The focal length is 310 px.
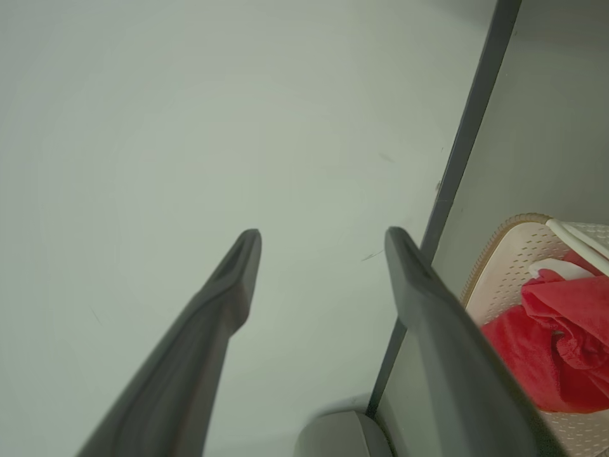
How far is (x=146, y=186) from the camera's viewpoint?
1.797ft

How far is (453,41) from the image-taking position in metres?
0.523

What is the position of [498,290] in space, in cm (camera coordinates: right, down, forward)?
(27.4, 8.7, 44.0)

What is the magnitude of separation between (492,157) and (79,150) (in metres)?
0.696

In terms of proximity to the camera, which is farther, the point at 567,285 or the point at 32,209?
the point at 32,209

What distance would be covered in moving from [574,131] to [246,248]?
0.515m

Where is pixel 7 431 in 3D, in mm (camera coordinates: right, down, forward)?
(-633, 435, 635)

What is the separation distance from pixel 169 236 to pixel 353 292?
0.386 meters

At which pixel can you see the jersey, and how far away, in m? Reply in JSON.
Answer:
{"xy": [605, 317], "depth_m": 0.313}

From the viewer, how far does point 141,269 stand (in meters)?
0.601

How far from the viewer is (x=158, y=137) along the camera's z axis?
0.511 metres

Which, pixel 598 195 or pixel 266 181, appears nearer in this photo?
pixel 598 195

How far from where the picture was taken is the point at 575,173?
41.7 cm

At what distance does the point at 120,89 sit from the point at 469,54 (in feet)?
1.900

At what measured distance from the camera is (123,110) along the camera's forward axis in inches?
18.68

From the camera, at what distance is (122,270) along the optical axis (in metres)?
0.597

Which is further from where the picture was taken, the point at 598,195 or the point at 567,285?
the point at 598,195

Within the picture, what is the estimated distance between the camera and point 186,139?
0.523 metres
